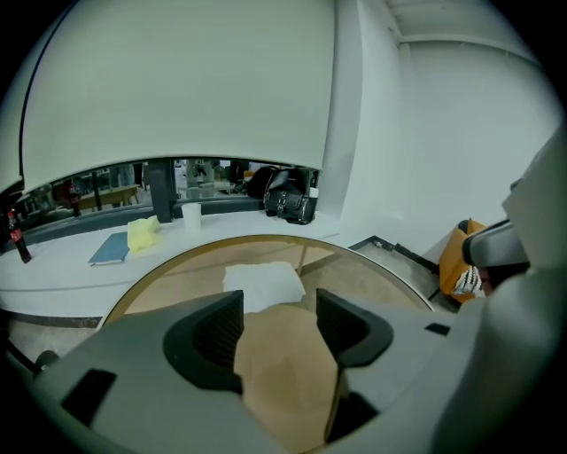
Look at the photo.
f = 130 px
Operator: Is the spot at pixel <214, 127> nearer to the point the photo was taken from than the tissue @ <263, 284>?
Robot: No
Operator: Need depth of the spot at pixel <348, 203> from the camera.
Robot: Around 0.810 m
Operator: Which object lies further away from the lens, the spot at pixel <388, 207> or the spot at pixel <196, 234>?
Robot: The spot at pixel <388, 207>
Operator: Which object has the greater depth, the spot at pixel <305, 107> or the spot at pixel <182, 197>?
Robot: The spot at pixel <182, 197>
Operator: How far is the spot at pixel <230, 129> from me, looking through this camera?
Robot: Around 0.472 m
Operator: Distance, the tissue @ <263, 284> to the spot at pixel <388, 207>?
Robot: Around 1.695 m
